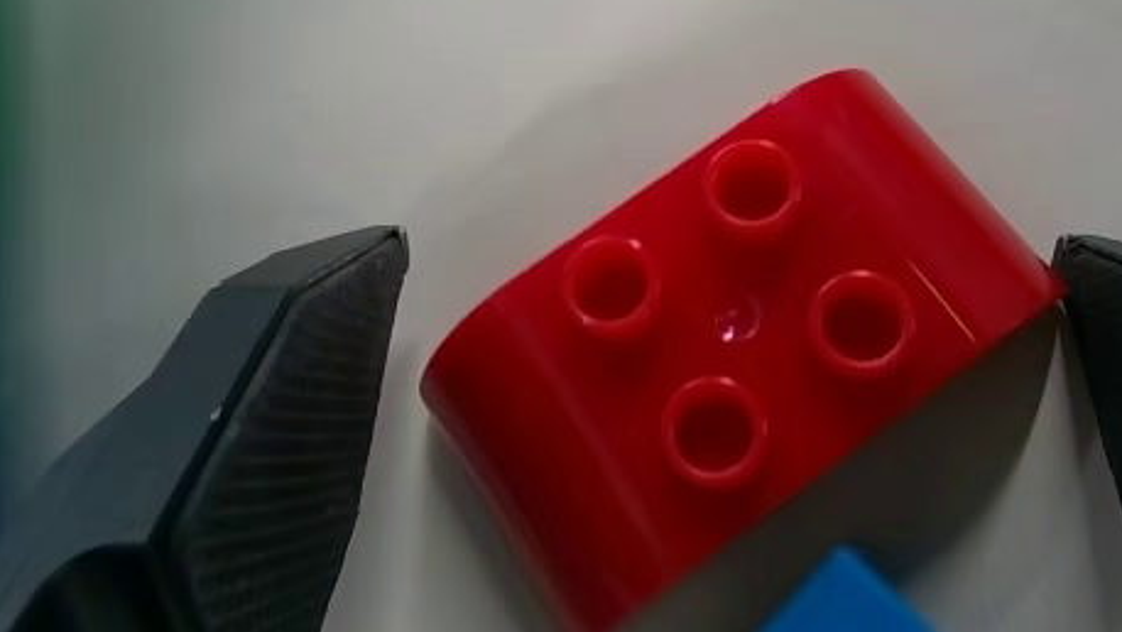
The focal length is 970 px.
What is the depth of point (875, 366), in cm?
8.6
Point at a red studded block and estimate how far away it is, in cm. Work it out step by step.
Pixel: (647, 390)
Edges: (496, 502), (955, 166)
Apparent span = √((955 − 496)² + (502 − 166)²) = 569 px
Real span ≈ 5.6 cm
Distance = focal length × real span / apparent span = 970 × 5.6 / 569 = 9.5 cm
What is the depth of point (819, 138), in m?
0.096
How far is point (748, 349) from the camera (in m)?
0.089
